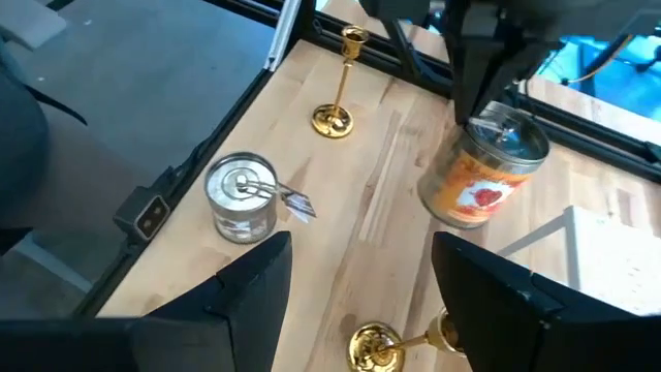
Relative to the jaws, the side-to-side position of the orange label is 4.1 inches right.
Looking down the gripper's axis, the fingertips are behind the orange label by 6.2 inches.
